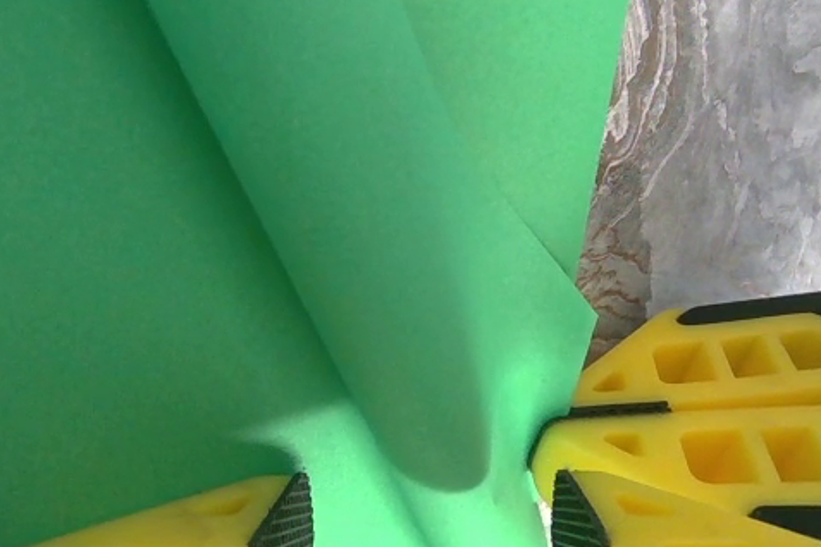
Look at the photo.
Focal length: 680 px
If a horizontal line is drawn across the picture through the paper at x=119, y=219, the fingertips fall below it.
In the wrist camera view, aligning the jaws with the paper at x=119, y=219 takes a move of 0.029 m to the left and 0.048 m up.
